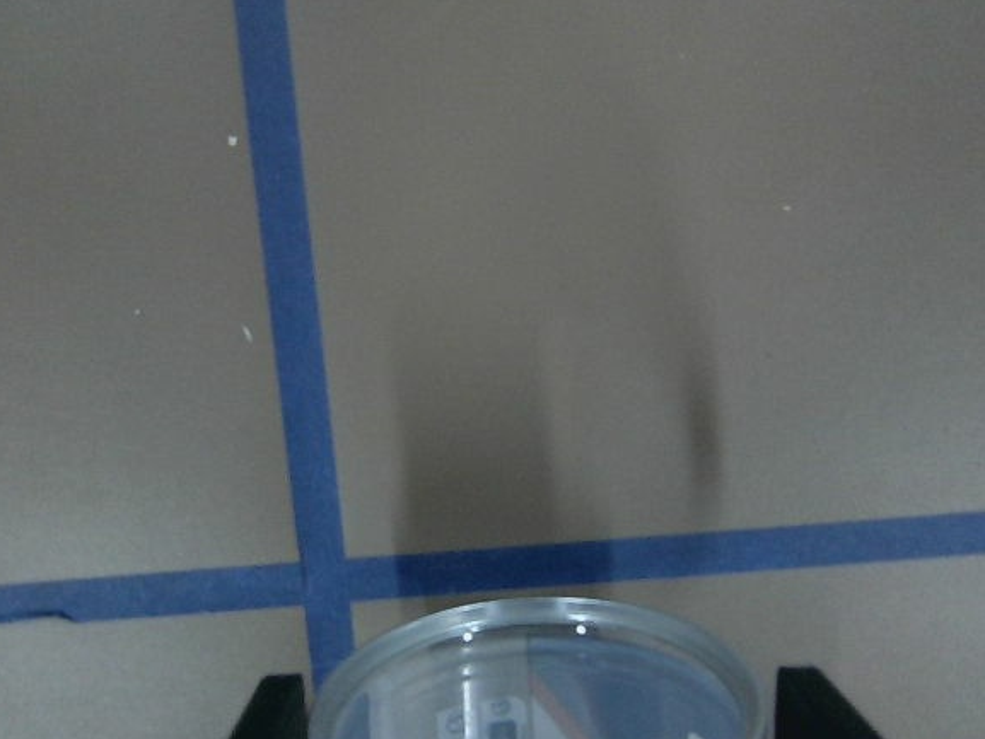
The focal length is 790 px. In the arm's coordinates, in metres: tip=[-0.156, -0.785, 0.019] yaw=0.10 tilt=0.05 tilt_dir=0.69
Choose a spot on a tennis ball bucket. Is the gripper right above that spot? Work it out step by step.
Tennis ball bucket: at (509, 705)
Spot straight below the gripper: (532, 679)
Gap right in the picture ≈ -0.004 m
Gap up in the picture ≈ -0.005 m
Picture right, in the arm's axes = (cos(yaw), sin(yaw)) = (cos(0.10), sin(0.10)) = (0.995, 0.100)
Picture up, in the arm's axes = (-sin(yaw), cos(yaw)) = (-0.100, 0.995)
Move = gap right · picture right + gap up · picture up = -0.004 · (0.995, 0.100) + (-0.005) · (-0.100, 0.995) = (-0.003, -0.005) m
Target = tip + move = (-0.156, -0.785) + (-0.003, -0.005) = (-0.159, -0.790) m
Length of the move = √((-0.003)² + (-0.005)²) = 0.006 m
Lined up (within 0.02 m)? 0.006 < 0.02, so yes
